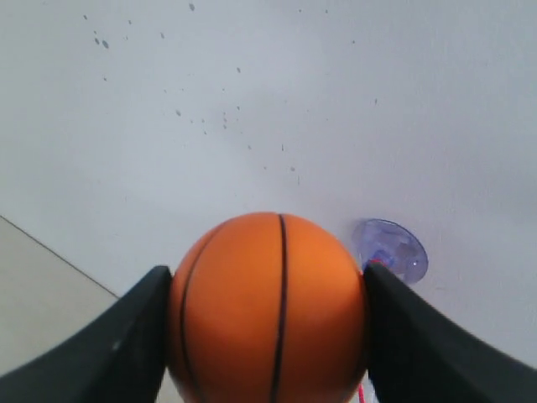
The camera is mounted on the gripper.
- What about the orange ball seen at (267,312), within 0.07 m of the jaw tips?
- yes
